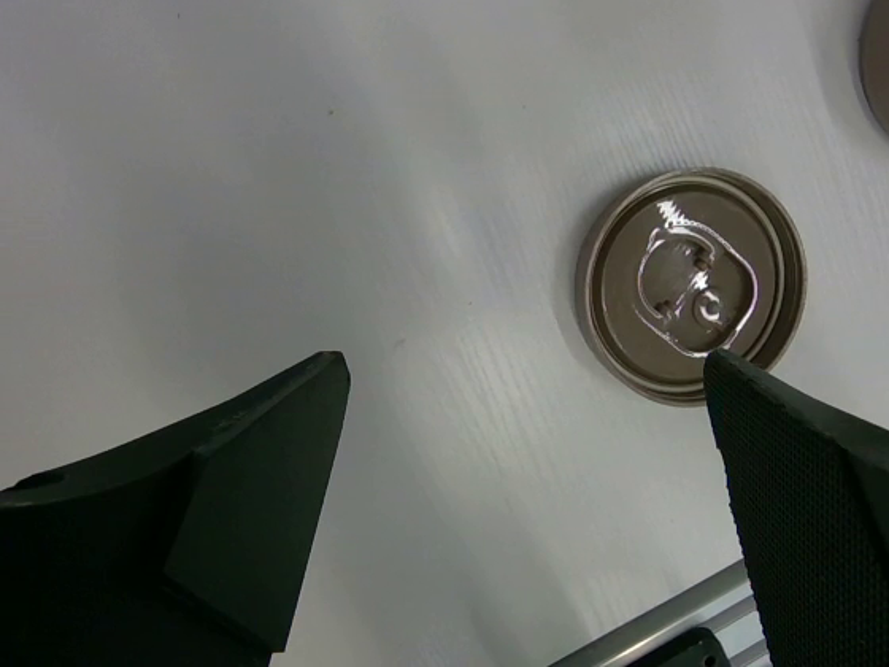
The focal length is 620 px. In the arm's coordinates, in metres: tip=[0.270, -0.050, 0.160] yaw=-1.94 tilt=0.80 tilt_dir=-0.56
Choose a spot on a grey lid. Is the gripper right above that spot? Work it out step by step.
Grey lid: pixel (691, 286)
Spot straight below the gripper: (465, 302)
Offset right in the image ~ 0.111 m
Offset up in the image ~ 0.006 m
Image right, in the arm's axes = (cos(yaw), sin(yaw)) = (cos(-1.94), sin(-1.94)) = (-0.361, -0.933)
Image up, in the arm's axes = (-sin(yaw), cos(yaw)) = (0.933, -0.361)
Move = offset right * image right + offset up * image up = 0.111 * (-0.361, -0.933) + 0.006 * (0.933, -0.361) = (-0.034, -0.106) m
Target = tip + move = (0.270, -0.050) + (-0.034, -0.106) = (0.236, -0.156) m
Distance to move = sqrt((-0.034)**2 + (-0.106)**2) = 0.111 m
Lined up (within 0.02 m)? 0.111 >= 0.02, so no
